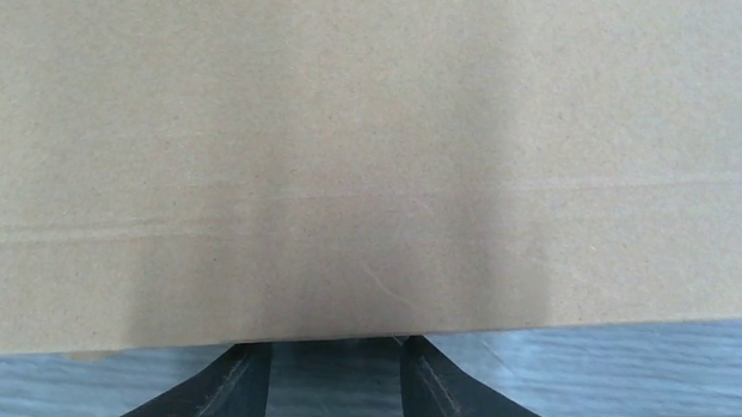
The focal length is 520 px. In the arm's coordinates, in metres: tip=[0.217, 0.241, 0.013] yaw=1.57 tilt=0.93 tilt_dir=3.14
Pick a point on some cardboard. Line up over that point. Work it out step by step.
Cardboard: at (234, 165)
Where the gripper would land: (332, 344)
Offset right in the picture ≈ -0.022 m
Offset up in the picture ≈ 0.044 m
Picture right, in the arm's axes = (cos(yaw), sin(yaw)) = (cos(1.57), sin(1.57)) = (0.001, 1.000)
Picture up, in the arm's axes = (-sin(yaw), cos(yaw)) = (-1.000, 0.001)
Move = offset right · picture right + offset up · picture up = -0.022 · (0.001, 1.000) + 0.044 · (-1.000, 0.001) = (-0.044, -0.022) m
New position = tip + move = (0.217, 0.241) + (-0.044, -0.022) = (0.173, 0.219) m
Length of the move = √((-0.044)² + (-0.022)²) = 0.049 m
Lined up before moving (within 0.02 m)? 0.049 ≥ 0.02, so no
